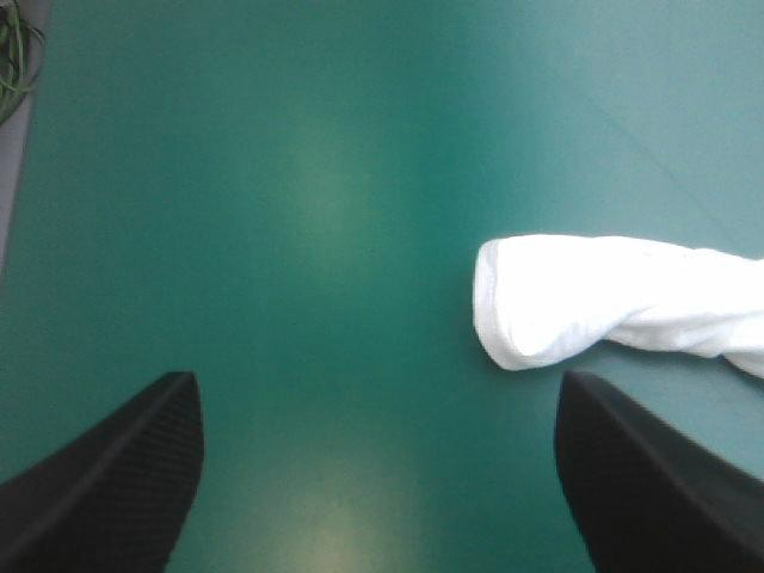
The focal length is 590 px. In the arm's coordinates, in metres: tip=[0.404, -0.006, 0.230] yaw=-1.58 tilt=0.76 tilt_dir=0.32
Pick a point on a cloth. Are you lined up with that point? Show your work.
Cloth: pixel (553, 293)
Going straight down, the gripper lands at: (489, 440)
Gap right in the picture ≈ 0.036 m
Gap up in the picture ≈ 0.053 m
Picture right, in the arm's axes = (cos(yaw), sin(yaw)) = (cos(-1.58), sin(-1.58)) = (-0.009, -1.000)
Picture up, in the arm's axes = (-sin(yaw), cos(yaw)) = (1.000, -0.009)
Move = gap right × picture right + gap up × picture up = 0.036 × (-0.009, -1.000) + 0.053 × (1.000, -0.009) = (0.053, -0.036) m
Target = tip + move = (0.404, -0.006) + (0.053, -0.036) = (0.457, -0.042) m
Distance to move = √(0.053² + (-0.036)²) = 0.064 m
Lined up (within 0.02 m)? 0.064 ≥ 0.02, so no
